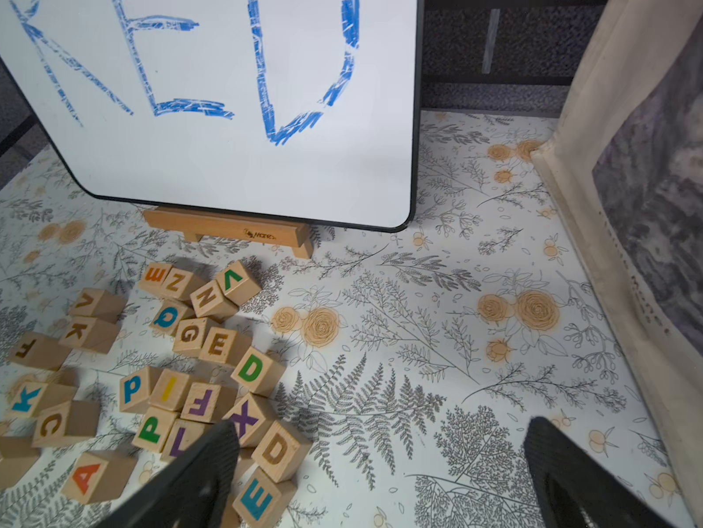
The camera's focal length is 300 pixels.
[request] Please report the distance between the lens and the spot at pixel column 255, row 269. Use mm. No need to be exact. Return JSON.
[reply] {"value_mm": 363}
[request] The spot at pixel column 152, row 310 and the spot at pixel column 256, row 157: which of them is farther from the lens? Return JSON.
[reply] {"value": "spot at pixel column 152, row 310"}
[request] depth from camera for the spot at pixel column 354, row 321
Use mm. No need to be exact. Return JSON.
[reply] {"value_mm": 305}
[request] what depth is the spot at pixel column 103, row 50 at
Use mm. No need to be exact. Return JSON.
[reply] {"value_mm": 284}
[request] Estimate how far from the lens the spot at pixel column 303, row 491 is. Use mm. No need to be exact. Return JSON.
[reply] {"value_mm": 246}
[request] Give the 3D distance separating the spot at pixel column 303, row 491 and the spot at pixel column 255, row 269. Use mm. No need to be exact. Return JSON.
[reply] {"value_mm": 217}
